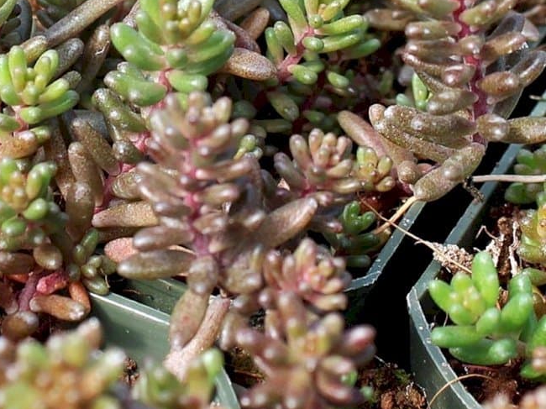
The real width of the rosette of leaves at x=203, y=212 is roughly 4 cm.
